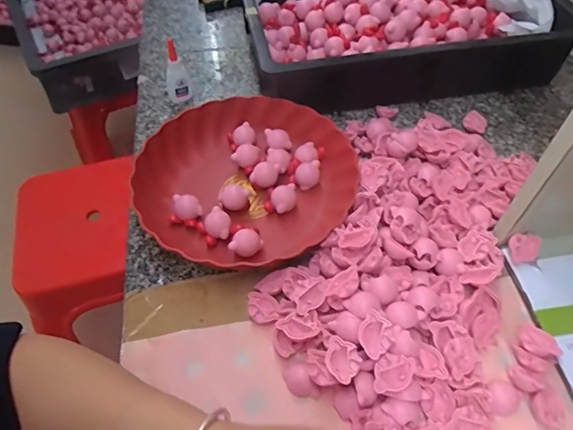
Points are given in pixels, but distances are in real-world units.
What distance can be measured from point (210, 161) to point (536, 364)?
402 mm

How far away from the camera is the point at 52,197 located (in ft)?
2.668

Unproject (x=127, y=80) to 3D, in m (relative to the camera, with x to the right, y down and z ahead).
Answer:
(-0.348, -0.295, 0.976)

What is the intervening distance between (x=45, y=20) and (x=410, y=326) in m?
1.167

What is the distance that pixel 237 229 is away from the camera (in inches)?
18.33

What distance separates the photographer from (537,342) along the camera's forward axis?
0.386m

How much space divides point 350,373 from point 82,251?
24.76 inches

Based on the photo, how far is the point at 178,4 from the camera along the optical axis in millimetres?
756

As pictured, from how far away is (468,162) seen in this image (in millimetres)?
528

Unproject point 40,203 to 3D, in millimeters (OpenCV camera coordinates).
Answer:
(-447, -21, 808)

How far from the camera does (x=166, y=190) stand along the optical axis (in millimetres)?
518

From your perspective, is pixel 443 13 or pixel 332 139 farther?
pixel 443 13

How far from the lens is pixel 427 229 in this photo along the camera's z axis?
0.446 m

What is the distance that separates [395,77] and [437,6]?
0.128 meters

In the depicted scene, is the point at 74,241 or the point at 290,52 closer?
the point at 290,52

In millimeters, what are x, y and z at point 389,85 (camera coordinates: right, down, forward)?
(143, -179, 617)

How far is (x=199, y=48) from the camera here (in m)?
0.710

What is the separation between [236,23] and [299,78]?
0.960 feet

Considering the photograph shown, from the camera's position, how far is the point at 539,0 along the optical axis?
1.984 ft

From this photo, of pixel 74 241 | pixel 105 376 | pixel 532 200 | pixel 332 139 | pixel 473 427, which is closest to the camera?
pixel 105 376

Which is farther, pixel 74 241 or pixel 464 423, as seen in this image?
pixel 74 241

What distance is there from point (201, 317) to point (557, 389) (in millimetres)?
318

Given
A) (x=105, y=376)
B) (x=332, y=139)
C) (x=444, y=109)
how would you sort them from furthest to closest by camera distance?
1. (x=444, y=109)
2. (x=332, y=139)
3. (x=105, y=376)
